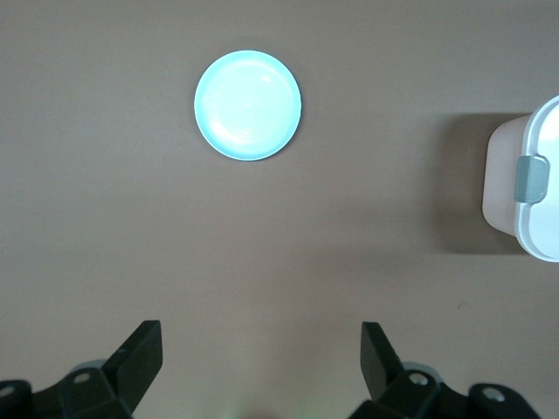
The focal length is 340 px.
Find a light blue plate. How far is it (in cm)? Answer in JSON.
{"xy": [247, 98], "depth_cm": 59.0}
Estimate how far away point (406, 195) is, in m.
0.621
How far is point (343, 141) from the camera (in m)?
0.608
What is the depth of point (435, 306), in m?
0.651
